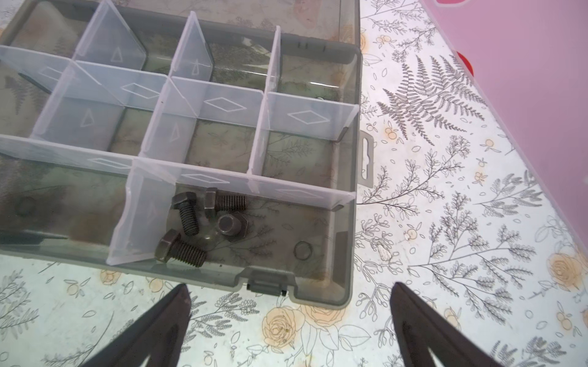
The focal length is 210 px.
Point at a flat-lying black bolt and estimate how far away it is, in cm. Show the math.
Location: (172, 247)
Endpoints: (160, 240), (197, 267)
Span in pixels = sqrt((197 - 160)^2 + (267 - 240)^2) = 46 px
Actual span ≈ 3.4 cm
Distance = focal length * actual span / span in pixels = 210 * 3.4 / 46 = 15.5 cm
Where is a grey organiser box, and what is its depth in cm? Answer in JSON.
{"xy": [127, 120], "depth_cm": 20.5}
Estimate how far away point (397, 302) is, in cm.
9.0
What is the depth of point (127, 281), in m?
0.169
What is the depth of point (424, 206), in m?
0.198
